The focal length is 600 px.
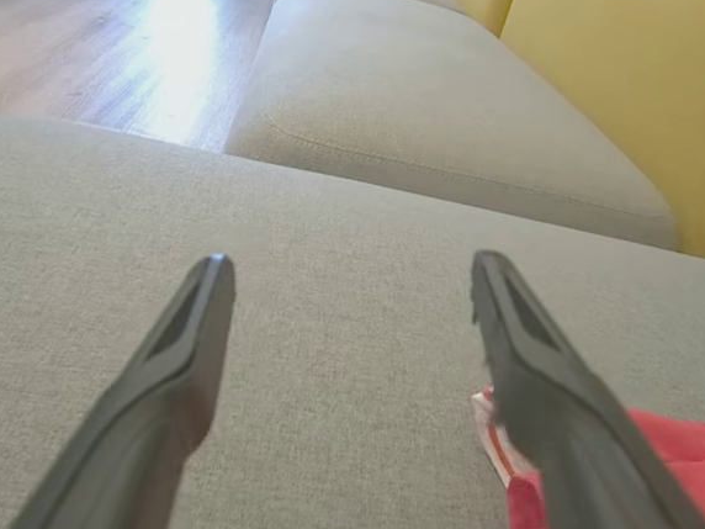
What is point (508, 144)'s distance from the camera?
0.724 meters

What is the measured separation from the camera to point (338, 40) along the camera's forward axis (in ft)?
3.058

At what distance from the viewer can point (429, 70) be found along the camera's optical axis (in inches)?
35.47

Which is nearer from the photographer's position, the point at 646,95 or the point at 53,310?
the point at 53,310

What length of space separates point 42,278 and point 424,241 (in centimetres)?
23.9

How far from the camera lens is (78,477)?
0.207 feet

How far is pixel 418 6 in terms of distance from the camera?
1386 millimetres

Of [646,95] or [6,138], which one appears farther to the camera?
[646,95]

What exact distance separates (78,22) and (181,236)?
180.4 cm

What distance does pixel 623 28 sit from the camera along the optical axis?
1022mm

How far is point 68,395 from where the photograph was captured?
0.811 feet

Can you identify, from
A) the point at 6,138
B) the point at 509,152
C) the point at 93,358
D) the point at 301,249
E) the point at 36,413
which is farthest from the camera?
the point at 509,152

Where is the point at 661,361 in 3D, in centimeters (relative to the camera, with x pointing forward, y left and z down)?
(35.9, -18.2, 5.7)

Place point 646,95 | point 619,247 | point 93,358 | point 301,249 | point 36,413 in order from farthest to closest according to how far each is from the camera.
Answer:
point 646,95 → point 619,247 → point 301,249 → point 93,358 → point 36,413

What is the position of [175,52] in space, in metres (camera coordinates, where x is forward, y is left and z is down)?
(1.821, 0.549, -0.659)

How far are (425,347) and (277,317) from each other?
0.079 m

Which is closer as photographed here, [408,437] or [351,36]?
[408,437]

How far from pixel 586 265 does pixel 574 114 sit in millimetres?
592

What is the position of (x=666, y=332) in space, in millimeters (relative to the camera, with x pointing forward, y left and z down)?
(388, -200, 43)

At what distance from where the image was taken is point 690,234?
0.779 metres

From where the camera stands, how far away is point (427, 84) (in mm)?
835

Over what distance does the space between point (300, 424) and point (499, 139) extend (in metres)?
0.552

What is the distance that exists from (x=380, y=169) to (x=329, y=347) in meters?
0.384
